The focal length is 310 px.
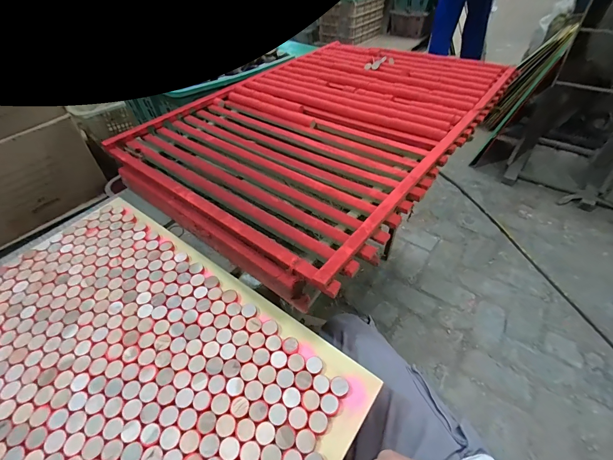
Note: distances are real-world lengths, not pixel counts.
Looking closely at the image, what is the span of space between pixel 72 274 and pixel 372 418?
0.527 metres

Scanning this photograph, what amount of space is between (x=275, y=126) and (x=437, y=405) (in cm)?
63.3

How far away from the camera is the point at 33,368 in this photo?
15.57 inches

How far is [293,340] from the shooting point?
1.344 feet

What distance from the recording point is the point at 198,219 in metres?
0.519

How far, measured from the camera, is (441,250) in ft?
4.387

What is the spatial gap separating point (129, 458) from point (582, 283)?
1496 mm

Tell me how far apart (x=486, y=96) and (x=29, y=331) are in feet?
3.197

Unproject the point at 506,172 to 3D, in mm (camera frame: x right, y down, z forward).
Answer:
(1102, -317, 1694)

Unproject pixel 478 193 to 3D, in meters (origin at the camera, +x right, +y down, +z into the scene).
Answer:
(0.879, -0.188, 1.574)

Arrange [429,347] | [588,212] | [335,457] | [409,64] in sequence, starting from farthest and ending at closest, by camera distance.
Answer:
1. [588,212]
2. [429,347]
3. [409,64]
4. [335,457]

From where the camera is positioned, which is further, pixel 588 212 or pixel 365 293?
pixel 588 212

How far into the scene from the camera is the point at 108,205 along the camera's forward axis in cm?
60.7

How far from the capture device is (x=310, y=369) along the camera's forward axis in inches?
15.20

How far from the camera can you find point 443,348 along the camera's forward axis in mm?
1025

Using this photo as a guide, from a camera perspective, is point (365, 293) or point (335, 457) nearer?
point (335, 457)

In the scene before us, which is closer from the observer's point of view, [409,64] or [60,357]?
[60,357]

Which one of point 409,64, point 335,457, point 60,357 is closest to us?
point 335,457

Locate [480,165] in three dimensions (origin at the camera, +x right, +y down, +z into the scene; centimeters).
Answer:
(102.3, -37.9, 180.8)

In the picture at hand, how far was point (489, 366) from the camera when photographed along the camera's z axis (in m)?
0.986

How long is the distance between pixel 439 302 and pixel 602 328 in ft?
1.767

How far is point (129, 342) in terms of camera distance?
16.27 inches

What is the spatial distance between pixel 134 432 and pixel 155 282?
20.1cm
